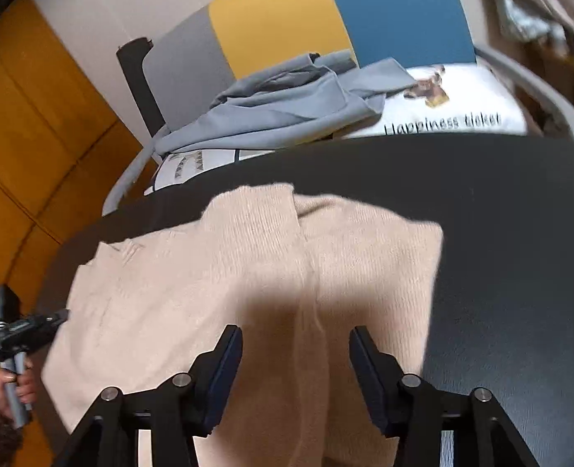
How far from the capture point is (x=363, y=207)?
19.5 cm

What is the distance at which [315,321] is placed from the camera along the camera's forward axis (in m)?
0.148

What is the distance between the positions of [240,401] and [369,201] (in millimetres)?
176

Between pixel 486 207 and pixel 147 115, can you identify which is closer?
pixel 486 207

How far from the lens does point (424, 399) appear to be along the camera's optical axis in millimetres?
56

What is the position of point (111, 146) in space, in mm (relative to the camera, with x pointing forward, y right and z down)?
(1115, -973, -514)

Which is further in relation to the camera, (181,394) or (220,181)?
(220,181)

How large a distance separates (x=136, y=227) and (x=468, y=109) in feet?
2.169

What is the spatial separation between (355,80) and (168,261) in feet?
1.789

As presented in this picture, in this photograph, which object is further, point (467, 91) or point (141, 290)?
point (467, 91)

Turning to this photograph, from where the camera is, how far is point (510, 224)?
0.134 meters

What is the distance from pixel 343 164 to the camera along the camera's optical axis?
24.6cm

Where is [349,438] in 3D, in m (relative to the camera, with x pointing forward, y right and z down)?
(0.099, 0.033, 0.107)

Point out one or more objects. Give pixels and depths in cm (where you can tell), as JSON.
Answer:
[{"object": "grey garment", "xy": [287, 97], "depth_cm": 59.0}, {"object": "sweater", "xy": [254, 271]}]

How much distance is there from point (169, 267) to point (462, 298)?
0.846 ft

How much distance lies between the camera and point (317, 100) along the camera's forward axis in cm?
54.0

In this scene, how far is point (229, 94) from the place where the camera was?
691mm

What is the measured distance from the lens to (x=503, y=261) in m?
0.123
